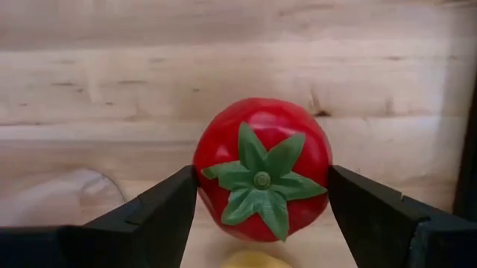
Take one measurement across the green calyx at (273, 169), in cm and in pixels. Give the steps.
Physical size ≈ 4.7 cm
Edges: (227, 224), (304, 134)
Apparent size = √((304 − 227)² + (224 − 134)²) = 118 px
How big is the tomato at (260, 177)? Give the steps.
Physical size ≈ 6.1 cm
Edges: (254, 241), (268, 99)
Apparent size = √((268 − 254)² + (241 − 99)²) = 143 px
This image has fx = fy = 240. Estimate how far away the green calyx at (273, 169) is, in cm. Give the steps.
Distance from the camera = focal length × physical size / apparent size = 240 × 4.7 / 118 = 9.6 cm
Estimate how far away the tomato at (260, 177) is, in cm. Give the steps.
Distance from the camera = focal length × physical size / apparent size = 240 × 6.1 / 143 = 10.2 cm
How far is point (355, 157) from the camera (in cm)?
15.5
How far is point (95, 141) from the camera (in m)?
0.157
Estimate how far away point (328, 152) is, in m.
0.104
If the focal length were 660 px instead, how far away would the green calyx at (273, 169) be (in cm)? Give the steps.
Distance from the camera = focal length × physical size / apparent size = 660 × 4.7 / 118 = 26.3 cm
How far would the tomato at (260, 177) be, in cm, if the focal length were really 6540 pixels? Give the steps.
Distance from the camera = focal length × physical size / apparent size = 6540 × 6.1 / 143 = 279.0 cm
